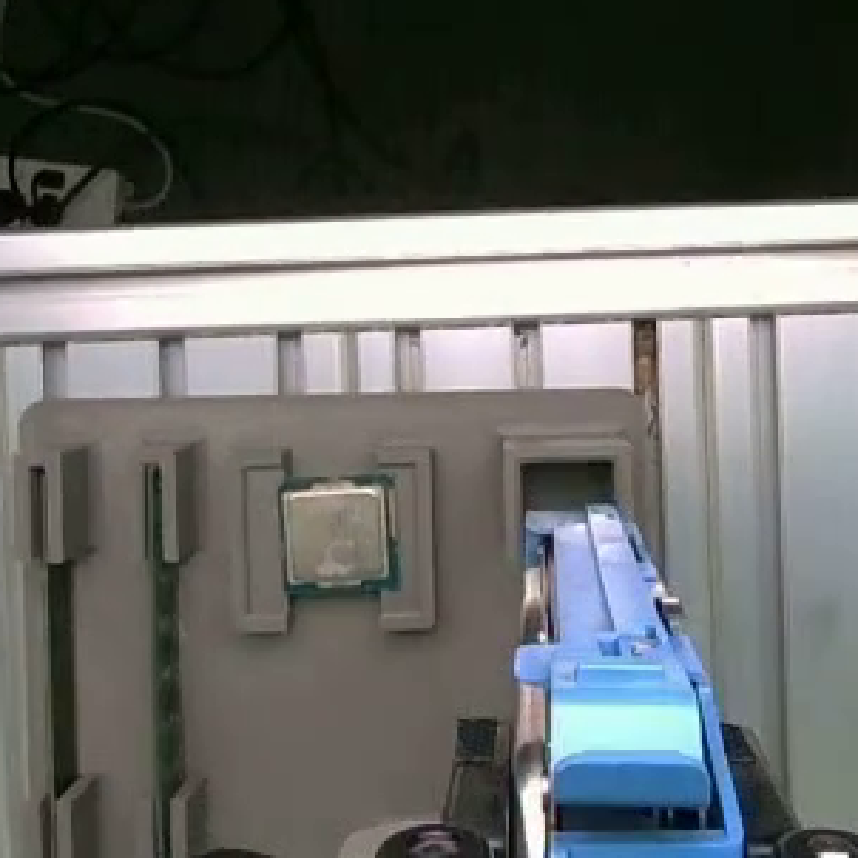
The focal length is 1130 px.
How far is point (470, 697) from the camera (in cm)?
37.0
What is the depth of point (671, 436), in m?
0.379
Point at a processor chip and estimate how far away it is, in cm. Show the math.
Location: (336, 535)
Edge pixels: (279, 539), (396, 531)
Size in the image = √((396 - 279)² + (539 - 531)²) = 117 px
Physical size ≈ 3.7 cm
Distance from the camera = focal length × physical size / size in the image = 1130 × 3.7 / 117 = 35.7 cm
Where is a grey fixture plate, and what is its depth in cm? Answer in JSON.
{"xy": [367, 725], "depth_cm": 37.1}
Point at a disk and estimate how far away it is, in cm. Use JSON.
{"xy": [626, 703], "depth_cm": 12.7}
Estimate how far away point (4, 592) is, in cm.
37.5
